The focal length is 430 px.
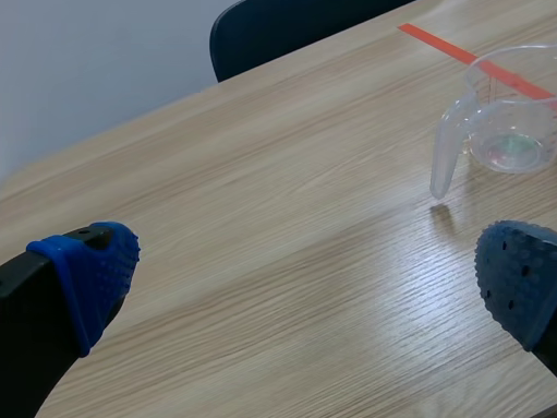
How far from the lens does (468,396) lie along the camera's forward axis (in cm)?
28.3

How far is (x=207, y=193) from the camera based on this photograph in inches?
19.75

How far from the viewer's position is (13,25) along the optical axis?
0.652 meters

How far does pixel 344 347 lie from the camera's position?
1.080 feet

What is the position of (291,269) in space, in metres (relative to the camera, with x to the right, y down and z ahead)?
(0.012, 0.056, 0.395)

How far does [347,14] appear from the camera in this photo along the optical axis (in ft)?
2.419

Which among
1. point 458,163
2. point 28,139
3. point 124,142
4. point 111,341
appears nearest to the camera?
point 111,341

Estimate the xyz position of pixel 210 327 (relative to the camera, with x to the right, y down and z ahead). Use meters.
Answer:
(-0.059, 0.104, 0.371)

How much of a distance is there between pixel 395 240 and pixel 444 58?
0.319 metres

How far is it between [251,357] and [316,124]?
309 millimetres

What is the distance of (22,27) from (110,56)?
6.79 inches

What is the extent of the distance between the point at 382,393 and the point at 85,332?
25.9cm

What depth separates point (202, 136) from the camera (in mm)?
591

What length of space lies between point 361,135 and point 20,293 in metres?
0.466

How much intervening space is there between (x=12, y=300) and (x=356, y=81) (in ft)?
1.881

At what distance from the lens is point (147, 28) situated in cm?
87.2

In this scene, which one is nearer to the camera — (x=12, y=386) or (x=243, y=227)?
(x=12, y=386)

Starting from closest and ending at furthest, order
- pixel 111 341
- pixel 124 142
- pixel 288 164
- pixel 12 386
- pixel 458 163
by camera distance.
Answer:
pixel 12 386 < pixel 111 341 < pixel 458 163 < pixel 288 164 < pixel 124 142

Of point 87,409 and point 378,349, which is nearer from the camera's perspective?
point 378,349

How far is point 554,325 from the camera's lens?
0.081m

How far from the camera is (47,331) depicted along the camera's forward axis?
0.080 metres

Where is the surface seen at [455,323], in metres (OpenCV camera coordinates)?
(0.133, 0.087, 0.320)

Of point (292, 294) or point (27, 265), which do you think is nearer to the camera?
point (27, 265)
